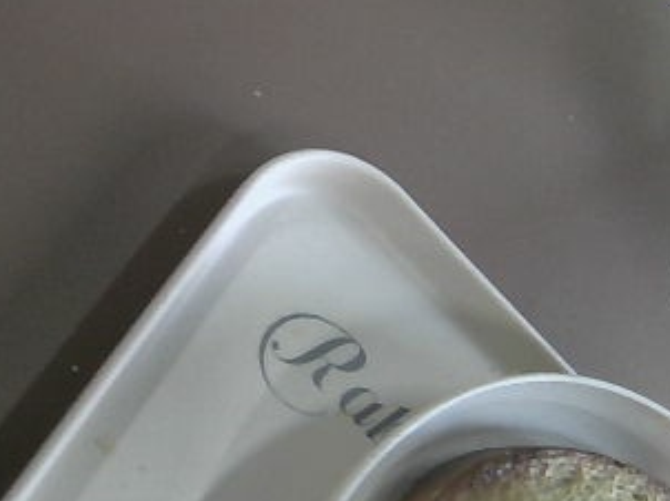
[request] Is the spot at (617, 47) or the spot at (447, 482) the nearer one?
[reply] The spot at (447, 482)
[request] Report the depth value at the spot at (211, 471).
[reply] 9.0 in
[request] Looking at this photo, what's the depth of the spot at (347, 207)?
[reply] 10.5 in
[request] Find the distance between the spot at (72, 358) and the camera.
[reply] 8.5 in
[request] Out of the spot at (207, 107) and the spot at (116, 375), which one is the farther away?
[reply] The spot at (207, 107)
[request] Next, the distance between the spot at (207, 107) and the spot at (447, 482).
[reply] 4.2 in
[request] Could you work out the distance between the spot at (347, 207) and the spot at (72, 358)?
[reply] 3.3 in
